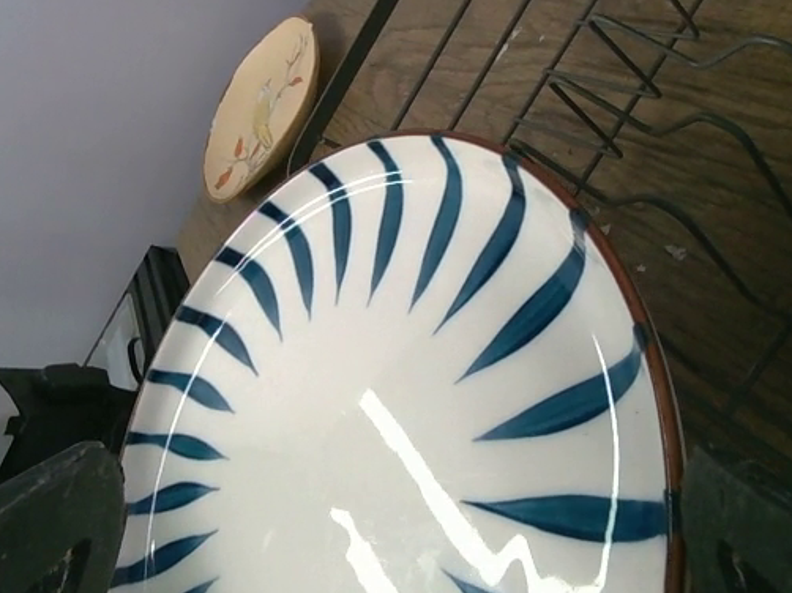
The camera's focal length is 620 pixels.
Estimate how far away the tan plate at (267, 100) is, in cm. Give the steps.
True size ~ 19.8 cm
Edge pixels: (213, 200), (310, 22)
Size in the image = sqrt((310 - 213)**2 + (200 - 22)**2) = 203 px
Depth = focal length * true size / size in the image = 620 * 19.8 / 203 = 60.5 cm
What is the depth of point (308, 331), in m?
0.20
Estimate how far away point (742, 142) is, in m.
0.25
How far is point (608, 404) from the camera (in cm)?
12.1
